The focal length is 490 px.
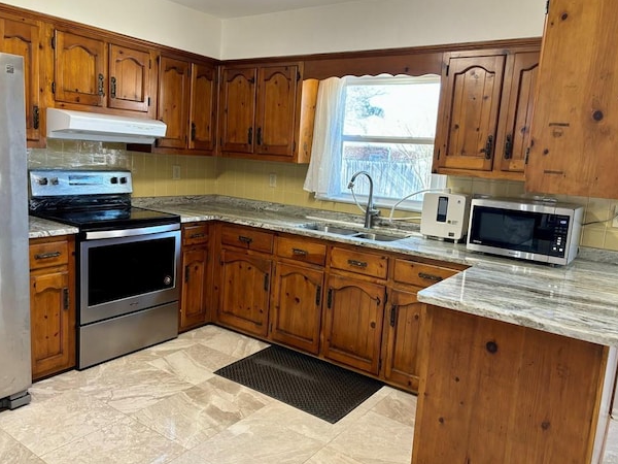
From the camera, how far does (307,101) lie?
3707mm

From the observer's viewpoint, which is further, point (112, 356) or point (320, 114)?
point (320, 114)

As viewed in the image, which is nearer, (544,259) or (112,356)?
(544,259)

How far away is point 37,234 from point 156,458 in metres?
1.31

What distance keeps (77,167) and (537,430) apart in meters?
3.18

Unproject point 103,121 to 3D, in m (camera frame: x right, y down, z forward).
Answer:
(-1.28, -0.69, 3.03)

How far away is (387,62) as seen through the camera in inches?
128

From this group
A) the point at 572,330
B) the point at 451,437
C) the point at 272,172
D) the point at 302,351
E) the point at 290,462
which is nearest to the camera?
the point at 572,330

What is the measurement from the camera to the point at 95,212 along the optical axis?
3268 mm

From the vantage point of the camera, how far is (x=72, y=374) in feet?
9.46

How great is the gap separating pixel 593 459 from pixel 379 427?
107cm

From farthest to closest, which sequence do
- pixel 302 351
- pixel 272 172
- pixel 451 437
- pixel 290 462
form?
pixel 272 172 > pixel 302 351 > pixel 290 462 > pixel 451 437

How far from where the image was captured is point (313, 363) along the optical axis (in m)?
3.27

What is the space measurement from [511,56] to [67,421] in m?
3.04

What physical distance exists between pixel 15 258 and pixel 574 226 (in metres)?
2.80

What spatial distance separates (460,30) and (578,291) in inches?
68.9

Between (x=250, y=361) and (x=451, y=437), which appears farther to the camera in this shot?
(x=250, y=361)

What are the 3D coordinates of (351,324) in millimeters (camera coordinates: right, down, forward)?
(270, 584, 3117)

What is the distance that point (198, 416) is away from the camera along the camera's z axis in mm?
2550

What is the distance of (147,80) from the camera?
347cm

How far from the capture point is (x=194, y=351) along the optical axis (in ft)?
11.0

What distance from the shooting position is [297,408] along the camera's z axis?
2.68 metres

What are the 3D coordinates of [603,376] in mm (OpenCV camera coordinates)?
(919, 452, 1551)
